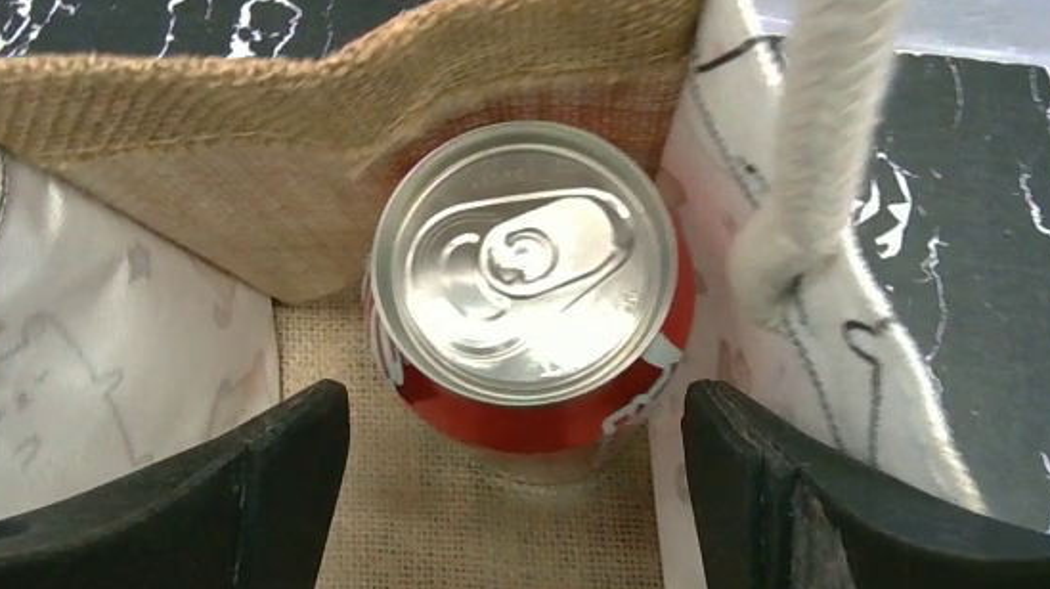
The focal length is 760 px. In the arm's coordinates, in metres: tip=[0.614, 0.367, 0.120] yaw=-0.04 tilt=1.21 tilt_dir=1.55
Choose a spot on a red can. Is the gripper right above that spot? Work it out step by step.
Red can: at (530, 287)
Where the gripper would land: (517, 393)
Offset right in the picture ≈ 0.005 m
Offset up in the picture ≈ 0.013 m
Picture right, in the arm's axes = (cos(yaw), sin(yaw)) = (cos(-0.04), sin(-0.04)) = (0.999, -0.040)
Picture up, in the arm's axes = (-sin(yaw), cos(yaw)) = (0.040, 0.999)
Move = offset right * picture right + offset up * picture up = 0.005 * (0.999, -0.040) + 0.013 * (0.040, 0.999) = (0.006, 0.013) m
Target = tip + move = (0.614, 0.367) + (0.006, 0.013) = (0.620, 0.380) m
Length of the move = sqrt(0.006^2 + 0.013^2) = 0.014 m
Lined up (within 0.02 m)? 0.014 < 0.02, so yes
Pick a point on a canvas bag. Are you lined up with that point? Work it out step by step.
Canvas bag: at (157, 132)
Where the gripper would land: (517, 393)
Offset right in the picture ≈ -0.054 m
Offset up in the picture ≈ 0.035 m
Picture right, in the arm's axes = (cos(yaw), sin(yaw)) = (cos(-0.04), sin(-0.04)) = (0.999, -0.040)
Picture up, in the arm's axes = (-sin(yaw), cos(yaw)) = (0.040, 0.999)
Move = offset right * picture right + offset up * picture up = -0.054 * (0.999, -0.040) + 0.035 * (0.040, 0.999) = (-0.053, 0.037) m
Target = tip + move = (0.614, 0.367) + (-0.053, 0.037) = (0.561, 0.404) m
Length of the move = sqrt((-0.053)^2 + 0.037^2) = 0.065 m
Lined up (within 0.02 m)? 0.065 >= 0.02, so no
